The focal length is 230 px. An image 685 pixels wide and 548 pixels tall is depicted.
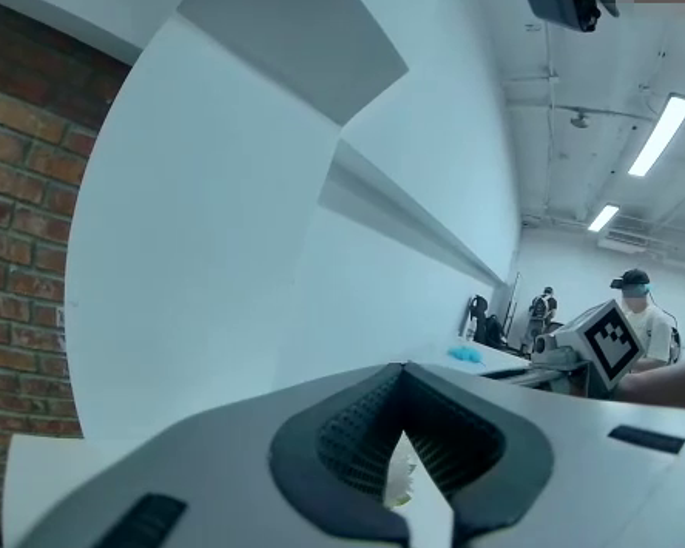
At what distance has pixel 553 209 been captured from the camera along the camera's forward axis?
2.564 m

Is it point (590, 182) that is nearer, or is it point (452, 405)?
point (452, 405)

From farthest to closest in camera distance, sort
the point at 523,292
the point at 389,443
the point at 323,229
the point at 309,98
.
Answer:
the point at 523,292 → the point at 323,229 → the point at 309,98 → the point at 389,443

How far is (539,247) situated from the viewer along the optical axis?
299.0cm

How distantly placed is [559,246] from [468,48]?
372.1 centimetres

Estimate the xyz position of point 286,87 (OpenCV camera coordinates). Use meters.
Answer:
(-0.112, -0.314, 0.338)

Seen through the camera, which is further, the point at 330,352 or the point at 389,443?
the point at 330,352

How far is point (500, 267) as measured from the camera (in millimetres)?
2249

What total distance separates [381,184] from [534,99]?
6.143 ft

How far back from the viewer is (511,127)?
1.564 m

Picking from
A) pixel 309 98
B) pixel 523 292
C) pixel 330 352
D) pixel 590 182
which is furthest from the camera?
pixel 523 292

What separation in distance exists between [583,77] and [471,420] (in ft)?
7.538

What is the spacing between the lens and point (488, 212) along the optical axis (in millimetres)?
1405

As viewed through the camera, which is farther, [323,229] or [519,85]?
[519,85]

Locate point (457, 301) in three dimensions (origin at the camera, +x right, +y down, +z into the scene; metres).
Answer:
(0.862, 0.227, 1.634)

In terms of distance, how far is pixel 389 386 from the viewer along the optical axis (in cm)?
9.4

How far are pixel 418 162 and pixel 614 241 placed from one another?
441.0 cm

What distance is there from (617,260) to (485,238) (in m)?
3.597

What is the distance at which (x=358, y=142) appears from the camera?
1.739ft

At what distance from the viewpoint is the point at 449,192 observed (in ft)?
3.035

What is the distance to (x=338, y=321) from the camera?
0.801 m

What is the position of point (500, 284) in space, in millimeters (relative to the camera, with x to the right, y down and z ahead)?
(2142, 188, 2736)

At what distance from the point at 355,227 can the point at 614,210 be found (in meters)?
3.639
